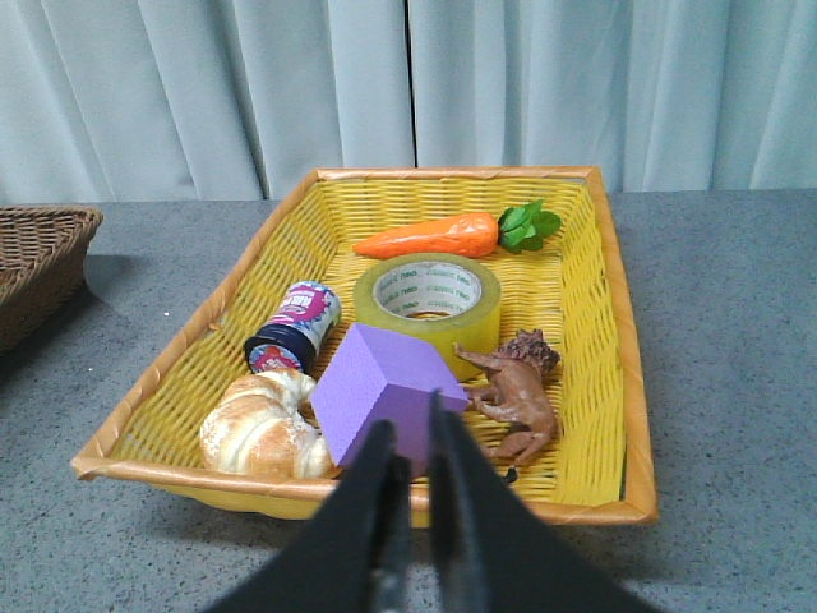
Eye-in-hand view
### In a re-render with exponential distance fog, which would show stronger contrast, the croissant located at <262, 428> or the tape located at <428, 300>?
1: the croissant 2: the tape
1: the croissant

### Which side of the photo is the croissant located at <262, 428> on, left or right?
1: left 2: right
1: left

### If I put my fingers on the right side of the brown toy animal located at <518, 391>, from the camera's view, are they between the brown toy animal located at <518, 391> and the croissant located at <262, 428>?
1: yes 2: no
2: no

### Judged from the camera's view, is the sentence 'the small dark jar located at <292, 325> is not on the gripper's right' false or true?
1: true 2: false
1: true

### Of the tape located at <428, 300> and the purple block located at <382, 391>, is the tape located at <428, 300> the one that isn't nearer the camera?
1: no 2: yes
2: yes

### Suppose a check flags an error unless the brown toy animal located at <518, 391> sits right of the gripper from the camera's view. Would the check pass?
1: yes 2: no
1: yes

